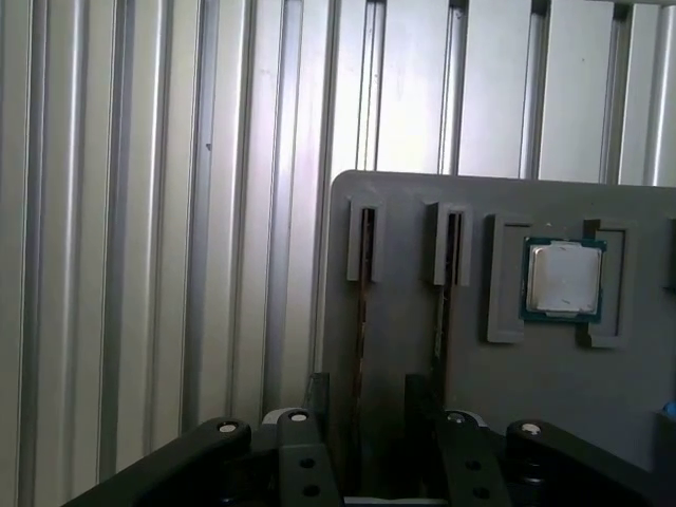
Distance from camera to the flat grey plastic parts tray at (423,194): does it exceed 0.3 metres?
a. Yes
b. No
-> b
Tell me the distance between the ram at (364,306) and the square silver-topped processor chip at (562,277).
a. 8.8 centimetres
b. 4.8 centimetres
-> a
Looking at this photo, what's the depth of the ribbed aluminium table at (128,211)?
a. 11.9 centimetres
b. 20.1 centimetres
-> b
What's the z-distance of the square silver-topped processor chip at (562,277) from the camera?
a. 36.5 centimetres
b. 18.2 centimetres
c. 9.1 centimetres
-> b
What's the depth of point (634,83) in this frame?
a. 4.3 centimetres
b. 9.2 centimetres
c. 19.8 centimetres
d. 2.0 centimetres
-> c
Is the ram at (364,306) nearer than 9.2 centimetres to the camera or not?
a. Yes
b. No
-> b
